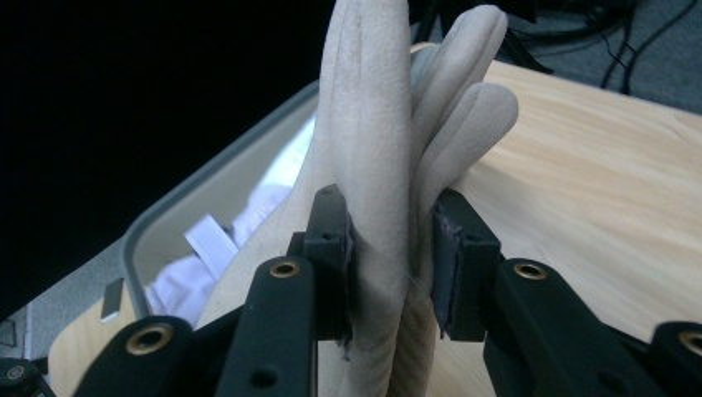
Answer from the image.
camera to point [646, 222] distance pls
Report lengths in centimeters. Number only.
26.9
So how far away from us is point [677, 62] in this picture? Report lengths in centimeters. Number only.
108.8
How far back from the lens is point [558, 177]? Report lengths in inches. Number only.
12.4
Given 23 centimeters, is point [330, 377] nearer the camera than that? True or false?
True.
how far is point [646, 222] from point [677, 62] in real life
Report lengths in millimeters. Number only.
1206
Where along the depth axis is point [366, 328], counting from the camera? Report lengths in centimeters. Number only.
8.7
